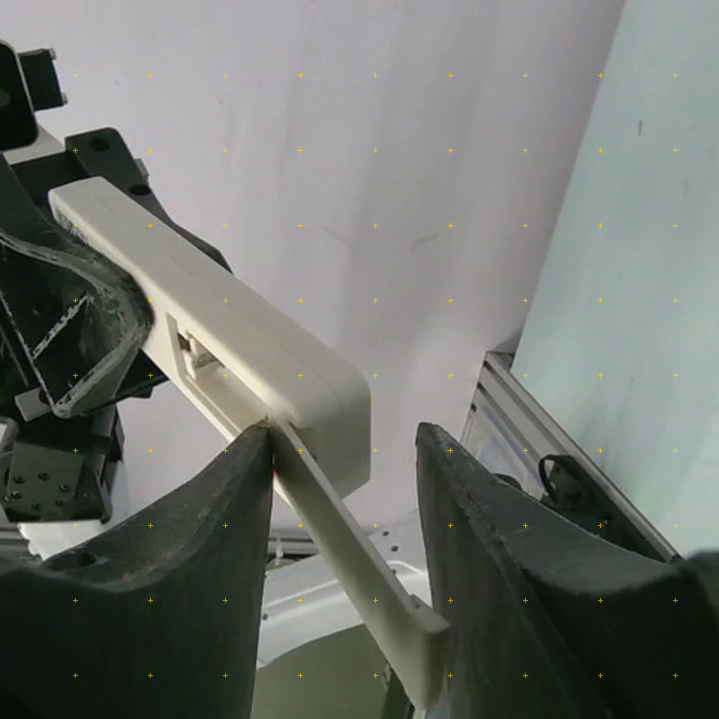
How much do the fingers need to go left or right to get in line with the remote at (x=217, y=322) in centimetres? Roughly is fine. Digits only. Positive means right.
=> -3
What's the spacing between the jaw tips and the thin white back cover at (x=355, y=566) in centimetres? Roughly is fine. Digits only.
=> 4
